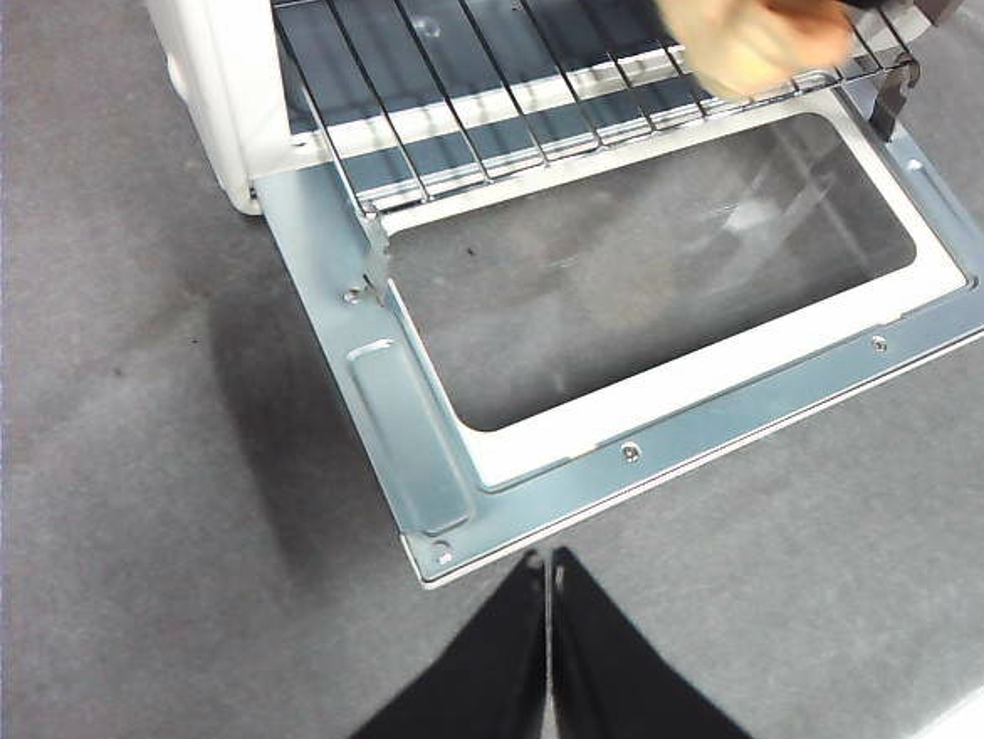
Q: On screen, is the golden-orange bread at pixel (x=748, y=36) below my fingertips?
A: No.
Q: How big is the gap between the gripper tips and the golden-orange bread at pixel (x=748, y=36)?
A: Roughly 18.5 centimeters.
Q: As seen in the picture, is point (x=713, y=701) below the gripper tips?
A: Yes.
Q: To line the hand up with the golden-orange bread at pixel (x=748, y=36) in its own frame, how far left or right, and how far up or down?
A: 6.2 centimeters to the right and 9.1 centimeters up.
